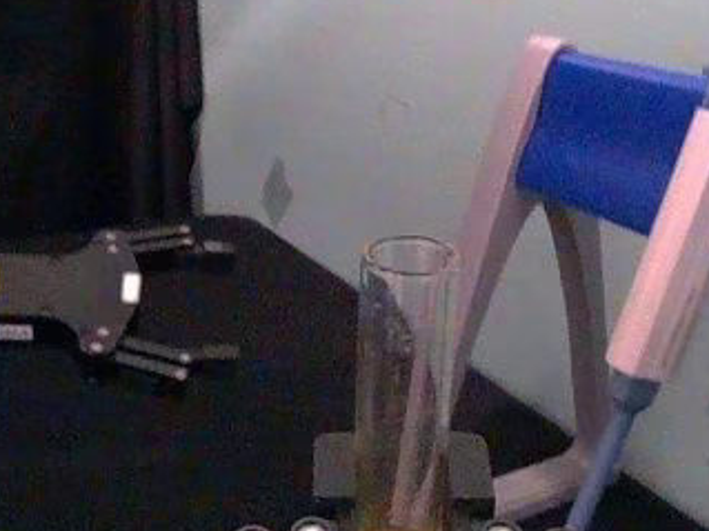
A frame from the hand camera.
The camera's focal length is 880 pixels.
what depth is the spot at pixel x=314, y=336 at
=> 0.718 m
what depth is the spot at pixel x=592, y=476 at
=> 0.356 m
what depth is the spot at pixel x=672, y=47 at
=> 0.480 m
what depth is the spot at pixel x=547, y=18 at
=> 0.557 m
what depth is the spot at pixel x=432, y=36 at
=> 0.664 m
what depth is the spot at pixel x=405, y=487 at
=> 0.145 m
